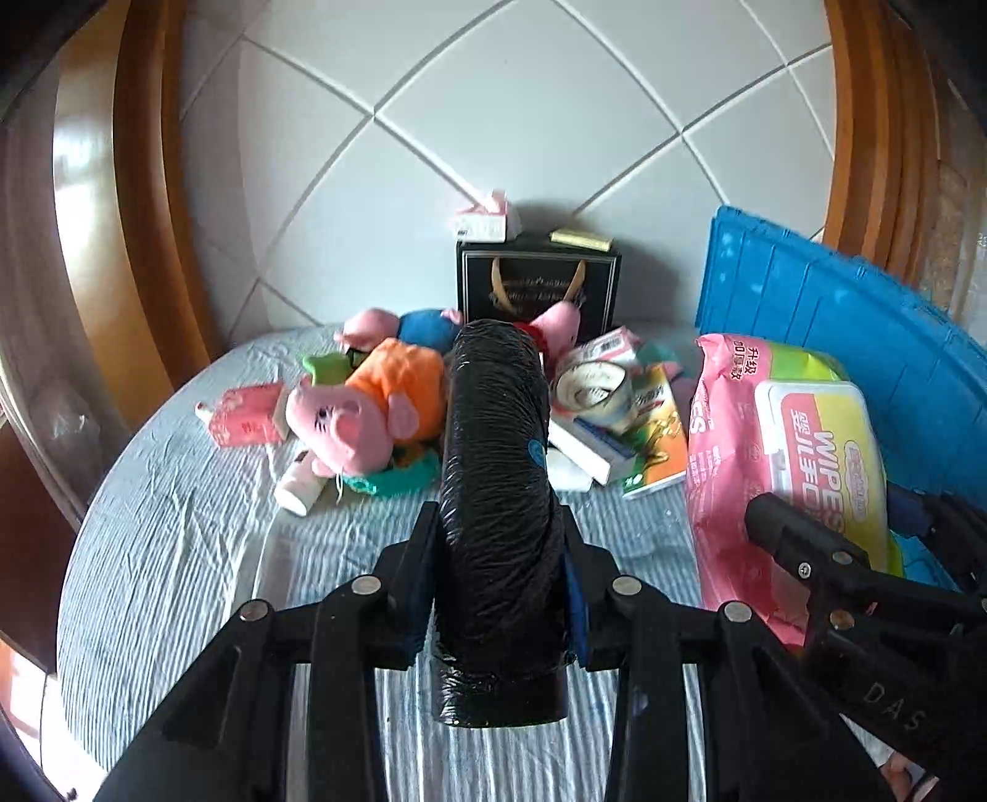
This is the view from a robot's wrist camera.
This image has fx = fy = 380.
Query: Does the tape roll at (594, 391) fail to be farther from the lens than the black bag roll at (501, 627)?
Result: no
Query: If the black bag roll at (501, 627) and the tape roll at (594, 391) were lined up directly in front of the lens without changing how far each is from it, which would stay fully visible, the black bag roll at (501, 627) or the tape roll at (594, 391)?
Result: the black bag roll
